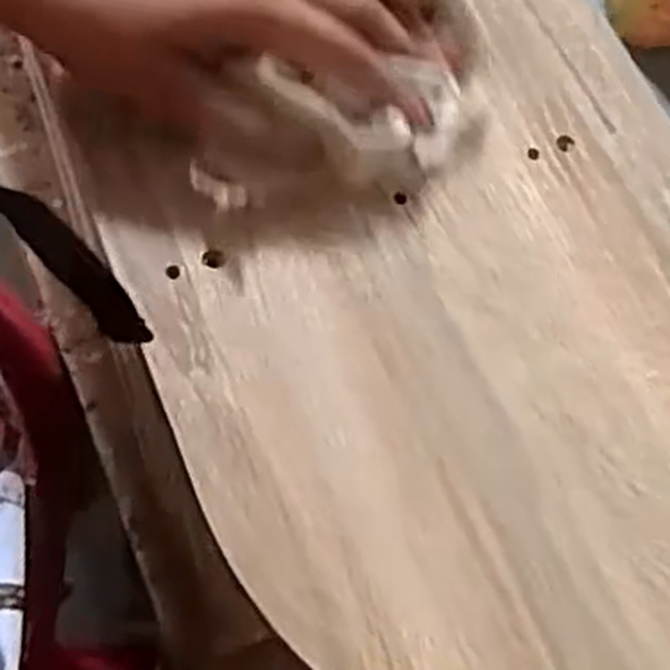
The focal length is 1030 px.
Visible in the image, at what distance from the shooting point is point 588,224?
16.42 inches

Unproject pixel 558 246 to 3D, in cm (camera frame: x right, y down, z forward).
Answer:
(8.7, -3.6, 41.0)

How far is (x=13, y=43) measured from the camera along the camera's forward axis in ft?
2.245

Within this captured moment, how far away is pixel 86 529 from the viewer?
1.431 m

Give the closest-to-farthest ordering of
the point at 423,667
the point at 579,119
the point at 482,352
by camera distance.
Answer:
1. the point at 423,667
2. the point at 482,352
3. the point at 579,119

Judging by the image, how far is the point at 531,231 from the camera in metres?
0.412

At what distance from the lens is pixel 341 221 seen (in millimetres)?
391

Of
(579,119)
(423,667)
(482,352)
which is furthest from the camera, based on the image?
(579,119)

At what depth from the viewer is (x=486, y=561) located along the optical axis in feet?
1.188

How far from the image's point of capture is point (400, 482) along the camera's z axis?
36.6 centimetres

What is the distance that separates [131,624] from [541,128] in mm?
1068

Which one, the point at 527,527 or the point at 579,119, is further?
the point at 579,119

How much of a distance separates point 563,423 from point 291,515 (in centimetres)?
10.3

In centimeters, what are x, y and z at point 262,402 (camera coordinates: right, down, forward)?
(-2.6, 2.2, 36.5)

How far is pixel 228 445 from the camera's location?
35.9 cm

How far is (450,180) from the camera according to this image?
41.1 cm

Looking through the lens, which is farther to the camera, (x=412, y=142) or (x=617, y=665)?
(x=412, y=142)

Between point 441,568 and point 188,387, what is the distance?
4.04 inches

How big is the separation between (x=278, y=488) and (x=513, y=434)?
0.282ft

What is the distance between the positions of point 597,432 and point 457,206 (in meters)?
0.099

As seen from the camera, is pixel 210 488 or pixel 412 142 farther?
pixel 412 142

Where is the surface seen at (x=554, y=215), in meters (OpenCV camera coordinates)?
(0.088, -0.049, 0.417)

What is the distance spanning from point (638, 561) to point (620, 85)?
8.09 inches
